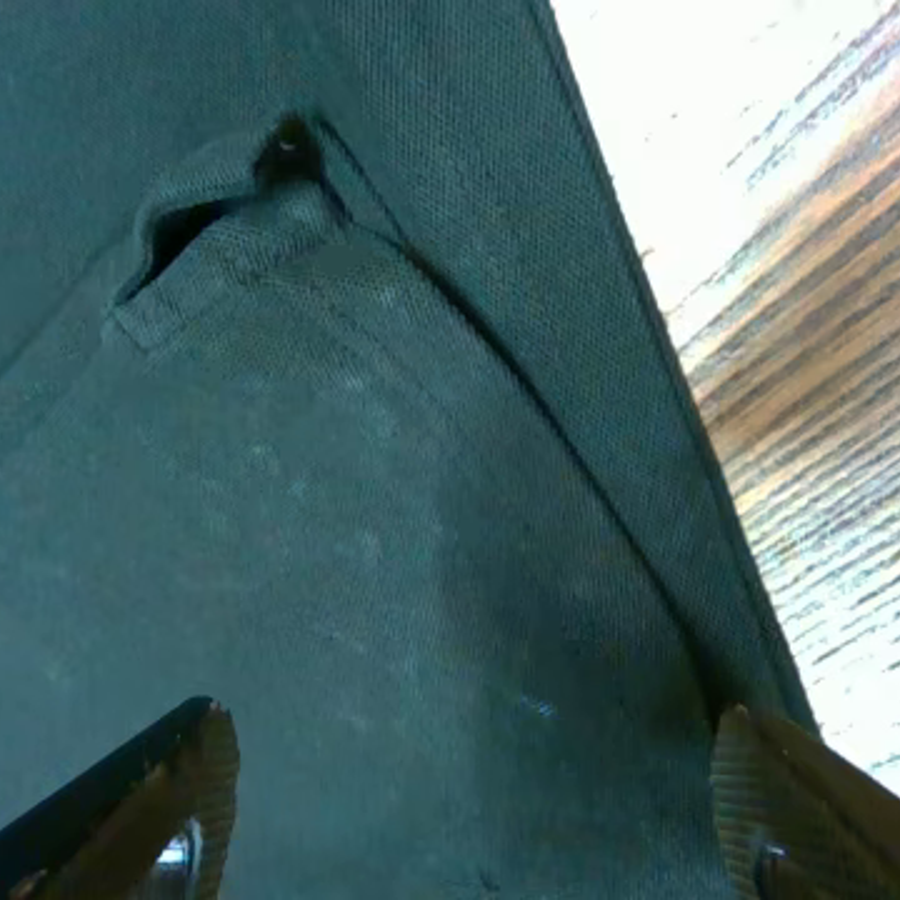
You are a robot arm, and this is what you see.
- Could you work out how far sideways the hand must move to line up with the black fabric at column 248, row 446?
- Left 1.7 inches.
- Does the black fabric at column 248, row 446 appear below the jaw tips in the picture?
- No.
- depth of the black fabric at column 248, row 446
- 6.2 inches.
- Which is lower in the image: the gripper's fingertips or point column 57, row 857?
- Point column 57, row 857.
